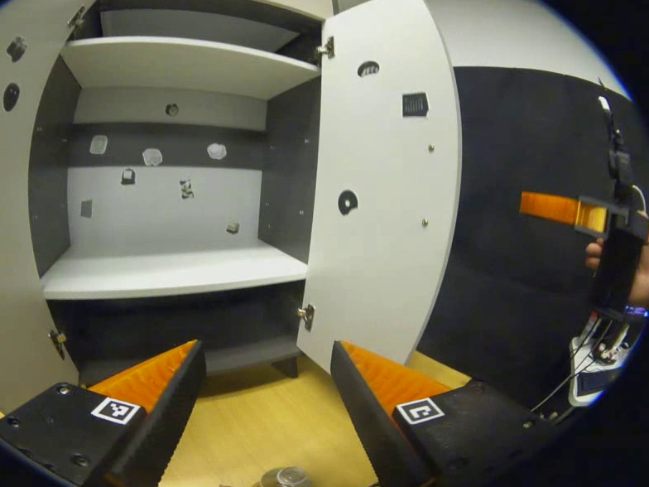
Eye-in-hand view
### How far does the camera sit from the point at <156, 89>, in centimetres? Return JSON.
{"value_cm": 42.0}

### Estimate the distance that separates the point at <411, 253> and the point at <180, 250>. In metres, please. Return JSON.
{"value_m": 0.448}

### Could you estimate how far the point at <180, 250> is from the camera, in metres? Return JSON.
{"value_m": 0.498}

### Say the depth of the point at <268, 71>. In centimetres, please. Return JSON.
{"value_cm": 41.0}

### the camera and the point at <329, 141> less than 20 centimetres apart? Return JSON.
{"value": false}

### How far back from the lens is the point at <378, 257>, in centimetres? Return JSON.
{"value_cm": 34.9}

